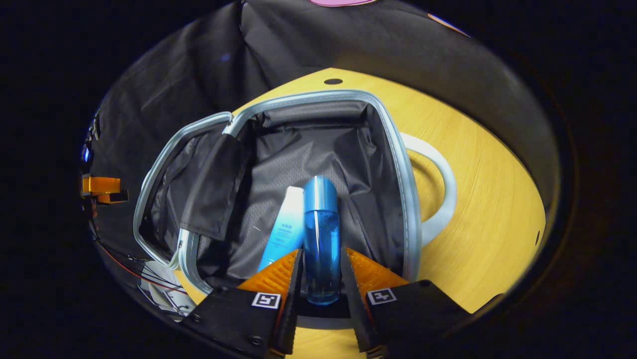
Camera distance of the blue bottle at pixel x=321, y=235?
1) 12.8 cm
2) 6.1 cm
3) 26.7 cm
1
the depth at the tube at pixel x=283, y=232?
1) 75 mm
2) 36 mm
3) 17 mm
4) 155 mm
4
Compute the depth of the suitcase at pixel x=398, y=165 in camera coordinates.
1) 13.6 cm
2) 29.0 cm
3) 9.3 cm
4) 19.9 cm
1
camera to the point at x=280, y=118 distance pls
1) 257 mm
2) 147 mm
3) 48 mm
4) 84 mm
1
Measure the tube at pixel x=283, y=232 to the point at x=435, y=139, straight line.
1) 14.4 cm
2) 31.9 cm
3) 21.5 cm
2
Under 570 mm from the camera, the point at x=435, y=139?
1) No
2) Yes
2
